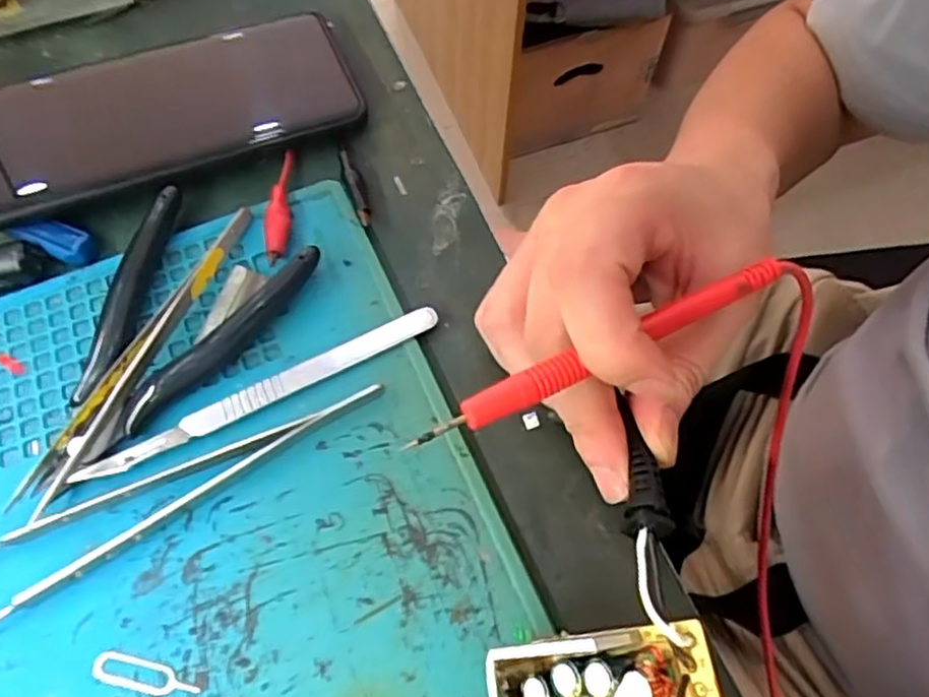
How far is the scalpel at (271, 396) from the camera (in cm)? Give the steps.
Edge pixels: (73, 482), (436, 312)
Physical span: about 14.4 cm
Apparent span = sqrt((436 - 73)^2 + (482 - 312)^2) = 401 px
Focal length: about 680 px
Distance from the camera = focal length * physical span / apparent span = 680 * 14.4 / 401 = 24.4 cm
